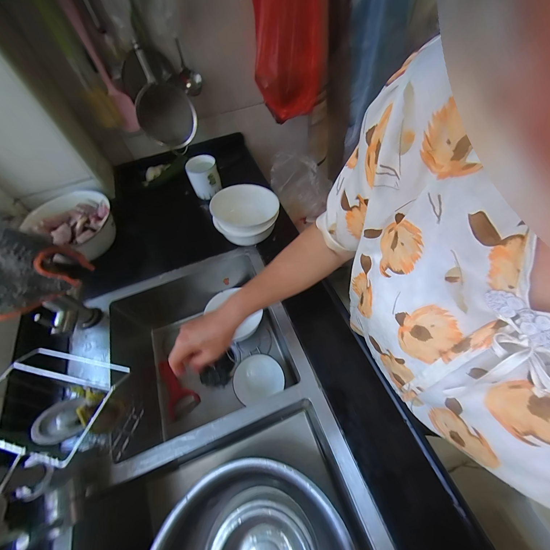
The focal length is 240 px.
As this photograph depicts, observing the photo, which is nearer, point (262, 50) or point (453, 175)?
point (453, 175)

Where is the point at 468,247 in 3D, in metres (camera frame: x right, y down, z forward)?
(0.159, -0.022, 0.201)

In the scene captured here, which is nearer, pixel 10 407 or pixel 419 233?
pixel 419 233

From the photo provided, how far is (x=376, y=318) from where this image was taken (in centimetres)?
30.3

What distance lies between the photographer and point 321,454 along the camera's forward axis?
542 mm

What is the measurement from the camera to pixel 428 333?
26.0cm

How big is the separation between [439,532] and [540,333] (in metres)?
0.354

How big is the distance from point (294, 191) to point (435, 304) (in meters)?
0.549

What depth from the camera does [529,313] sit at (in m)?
0.179

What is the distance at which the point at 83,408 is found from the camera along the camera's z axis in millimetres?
367

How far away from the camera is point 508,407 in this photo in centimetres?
21.4

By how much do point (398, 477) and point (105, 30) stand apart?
3.352 feet

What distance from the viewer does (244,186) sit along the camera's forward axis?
0.583m

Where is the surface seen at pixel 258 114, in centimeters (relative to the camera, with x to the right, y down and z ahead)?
(-5.3, -50.8, 77.4)

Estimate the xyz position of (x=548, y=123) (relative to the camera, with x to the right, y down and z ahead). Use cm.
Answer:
(15.9, -8.8, 14.2)

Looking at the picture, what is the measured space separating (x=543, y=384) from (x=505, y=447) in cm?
8.9

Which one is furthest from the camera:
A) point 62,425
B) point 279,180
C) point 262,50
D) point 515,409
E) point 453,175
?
point 279,180

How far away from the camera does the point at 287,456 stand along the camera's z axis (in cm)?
54.1

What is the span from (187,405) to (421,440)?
0.473 meters

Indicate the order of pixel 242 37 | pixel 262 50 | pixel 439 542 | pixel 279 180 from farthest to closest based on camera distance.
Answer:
pixel 242 37
pixel 279 180
pixel 262 50
pixel 439 542

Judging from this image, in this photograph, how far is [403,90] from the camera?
0.200m

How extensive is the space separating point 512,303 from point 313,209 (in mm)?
546

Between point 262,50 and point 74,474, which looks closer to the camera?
point 74,474
